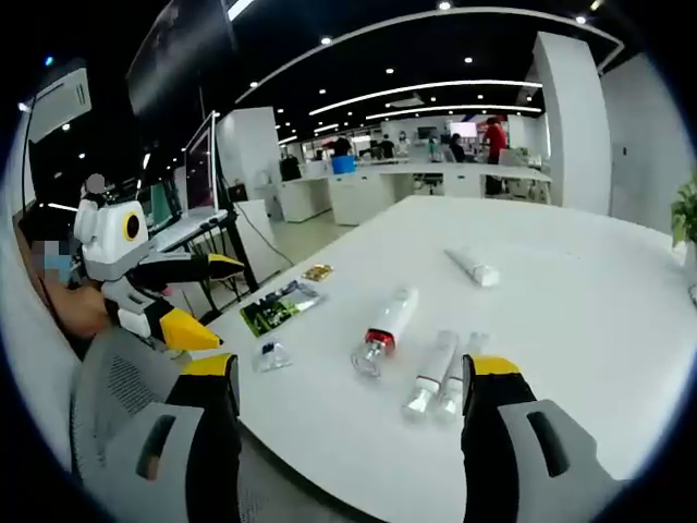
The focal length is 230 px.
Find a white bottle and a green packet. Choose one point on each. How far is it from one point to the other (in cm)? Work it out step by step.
White bottle: at (383, 335), depth ≈ 27.5 cm
Green packet: at (265, 315), depth ≈ 40.4 cm
Offset in the image plane ≈ 20.2 cm
Depth offset = 40.4 - 27.5 = 12.9 cm
Distance = sqrt(offset in the image plane^2 + depth offset^2) = sqrt(20.2^2 + 12.9^2) = 24.0 cm
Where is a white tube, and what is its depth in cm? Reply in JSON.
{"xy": [485, 275], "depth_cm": 36.5}
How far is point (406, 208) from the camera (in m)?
0.932
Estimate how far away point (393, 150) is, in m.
5.292
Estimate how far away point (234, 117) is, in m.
3.478
